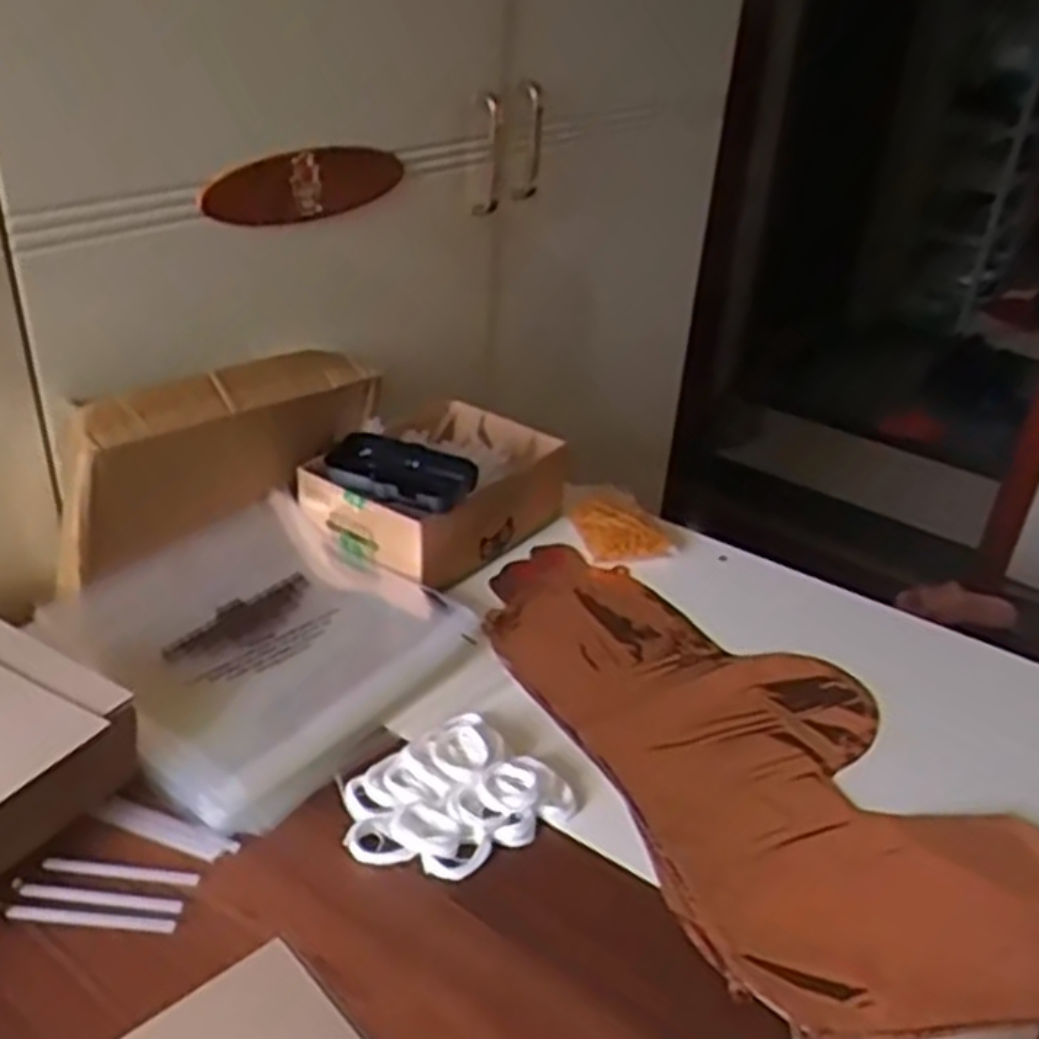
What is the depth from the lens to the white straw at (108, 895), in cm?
48.1
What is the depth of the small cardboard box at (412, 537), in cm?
77.6
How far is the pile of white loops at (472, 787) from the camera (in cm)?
54.1
